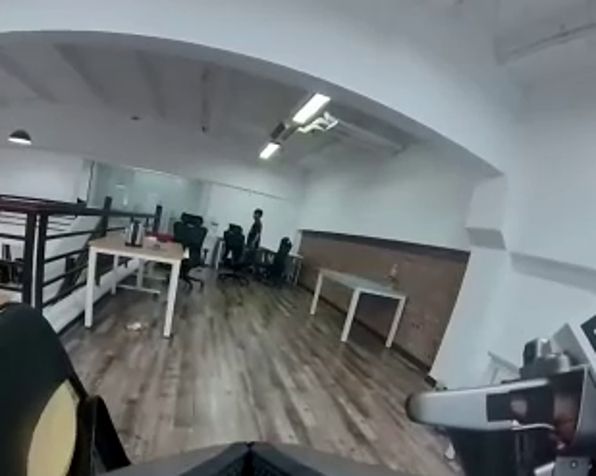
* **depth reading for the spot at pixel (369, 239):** 4.81 metres.
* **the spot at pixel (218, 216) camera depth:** 5.80 metres.
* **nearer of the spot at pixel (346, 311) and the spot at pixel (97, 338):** The spot at pixel (97, 338).
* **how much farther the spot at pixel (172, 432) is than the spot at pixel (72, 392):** 0.74 metres.
